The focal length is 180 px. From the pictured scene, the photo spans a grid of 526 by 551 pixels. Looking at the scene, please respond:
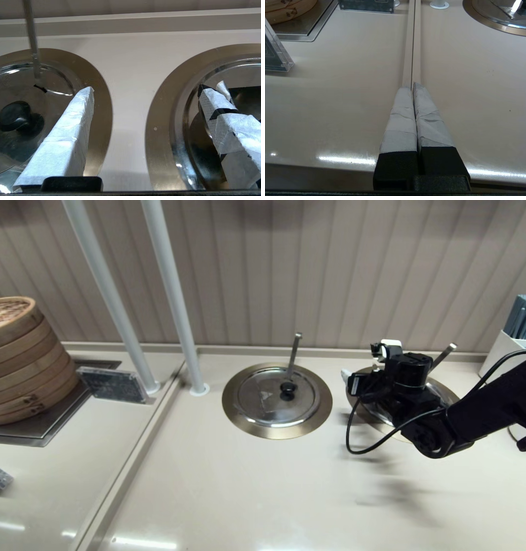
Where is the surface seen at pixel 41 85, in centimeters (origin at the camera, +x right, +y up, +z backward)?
(-12.2, 1.7, -24.3)

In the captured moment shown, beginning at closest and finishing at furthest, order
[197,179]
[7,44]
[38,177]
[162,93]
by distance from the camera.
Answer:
1. [38,177]
2. [197,179]
3. [162,93]
4. [7,44]

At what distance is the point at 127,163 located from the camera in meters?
0.18

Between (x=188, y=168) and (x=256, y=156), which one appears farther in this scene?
(x=188, y=168)

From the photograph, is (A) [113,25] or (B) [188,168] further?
(A) [113,25]

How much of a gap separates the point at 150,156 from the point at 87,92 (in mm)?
105

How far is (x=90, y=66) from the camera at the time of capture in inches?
10.53

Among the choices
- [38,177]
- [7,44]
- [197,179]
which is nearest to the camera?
[38,177]

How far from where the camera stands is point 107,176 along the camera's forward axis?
0.18 m

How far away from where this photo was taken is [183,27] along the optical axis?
0.931ft

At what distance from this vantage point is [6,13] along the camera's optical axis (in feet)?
1.05

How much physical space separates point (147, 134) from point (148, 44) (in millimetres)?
154

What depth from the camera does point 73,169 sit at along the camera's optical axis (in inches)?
2.87

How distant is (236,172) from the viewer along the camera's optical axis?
0.07 metres

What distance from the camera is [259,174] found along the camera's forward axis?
0.06 metres

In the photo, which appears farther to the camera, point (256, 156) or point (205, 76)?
point (205, 76)

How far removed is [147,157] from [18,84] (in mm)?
204

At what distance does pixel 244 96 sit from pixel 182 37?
0.435ft

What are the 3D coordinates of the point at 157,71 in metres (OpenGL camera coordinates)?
(0.039, 0.038, -0.250)

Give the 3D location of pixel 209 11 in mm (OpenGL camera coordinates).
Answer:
(124, 136, -271)

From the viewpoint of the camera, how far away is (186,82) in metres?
0.23

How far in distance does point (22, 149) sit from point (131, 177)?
0.406 feet

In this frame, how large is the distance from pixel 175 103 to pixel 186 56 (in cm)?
9.0
